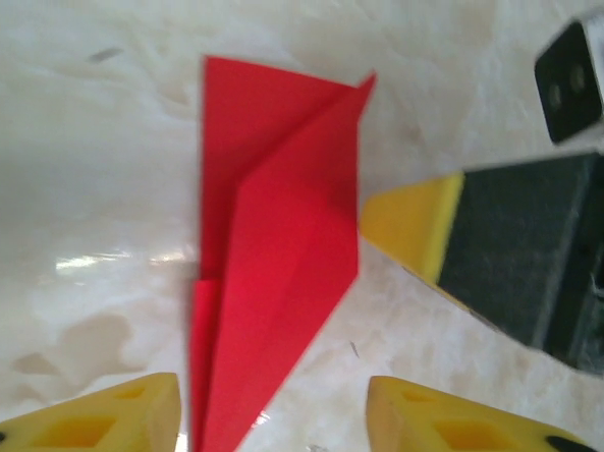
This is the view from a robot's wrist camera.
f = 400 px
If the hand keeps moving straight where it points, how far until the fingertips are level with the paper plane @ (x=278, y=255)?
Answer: 4.0 inches
